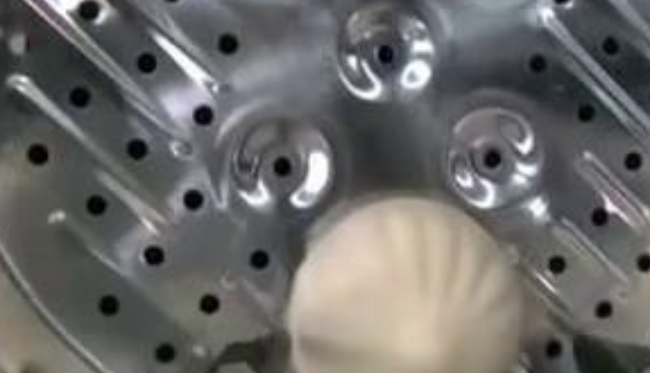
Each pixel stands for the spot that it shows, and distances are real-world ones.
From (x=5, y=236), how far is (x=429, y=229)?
13.7 cm

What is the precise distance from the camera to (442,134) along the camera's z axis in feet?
0.84

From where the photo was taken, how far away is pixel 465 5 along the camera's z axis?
0.25m

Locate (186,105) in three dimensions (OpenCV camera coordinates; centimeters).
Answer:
(-4.5, -2.7, 25.1)

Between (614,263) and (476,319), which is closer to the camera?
(476,319)

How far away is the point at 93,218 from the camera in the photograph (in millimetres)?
255

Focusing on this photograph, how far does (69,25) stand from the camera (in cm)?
24.8

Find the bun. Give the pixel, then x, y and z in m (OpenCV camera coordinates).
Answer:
[404, 315], at (0.025, 0.039, 0.226)

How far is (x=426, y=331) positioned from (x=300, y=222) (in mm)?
59

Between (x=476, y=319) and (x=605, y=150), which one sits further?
(x=605, y=150)

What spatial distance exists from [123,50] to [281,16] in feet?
0.17

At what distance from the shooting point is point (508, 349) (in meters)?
0.24

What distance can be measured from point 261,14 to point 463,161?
0.09 metres

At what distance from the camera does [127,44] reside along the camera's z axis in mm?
249

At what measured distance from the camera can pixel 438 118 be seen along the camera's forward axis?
25.4 centimetres

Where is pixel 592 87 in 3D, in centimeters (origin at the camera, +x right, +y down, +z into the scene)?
(9.5, -3.5, 25.4)

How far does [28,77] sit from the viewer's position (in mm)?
249
